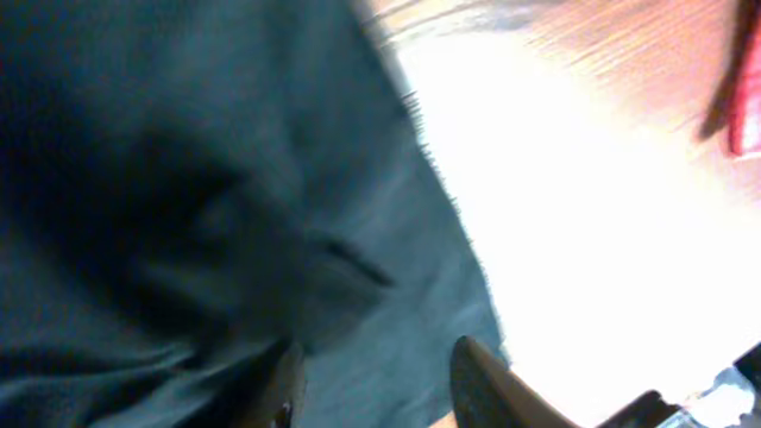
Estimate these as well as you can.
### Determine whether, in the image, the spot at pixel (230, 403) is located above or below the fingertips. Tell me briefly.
In the image, the spot at pixel (230, 403) is below the fingertips.

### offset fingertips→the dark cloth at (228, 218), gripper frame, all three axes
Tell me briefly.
The move is 42mm left, 25mm up and 26mm forward.

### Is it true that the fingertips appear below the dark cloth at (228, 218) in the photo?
Yes.

